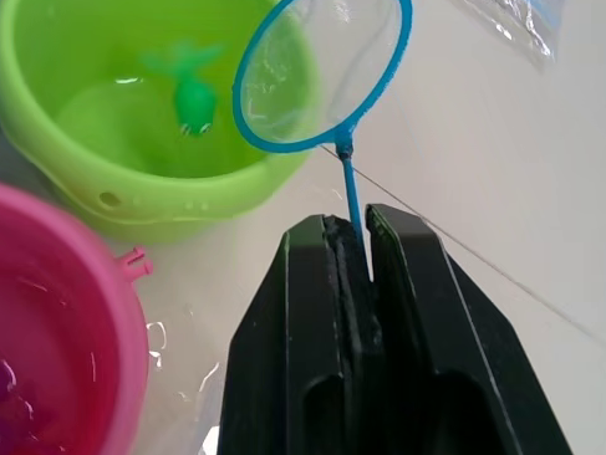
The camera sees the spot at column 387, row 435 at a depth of 6 centimetres.
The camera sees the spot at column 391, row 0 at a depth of 18 centimetres.
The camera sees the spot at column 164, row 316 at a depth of 22 centimetres.
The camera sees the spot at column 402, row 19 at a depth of 18 centimetres.
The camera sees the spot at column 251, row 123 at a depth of 17 centimetres.
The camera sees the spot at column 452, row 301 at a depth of 6 centimetres.
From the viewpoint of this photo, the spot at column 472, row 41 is 40 centimetres away.
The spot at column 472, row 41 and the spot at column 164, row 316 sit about 34 centimetres from each other.
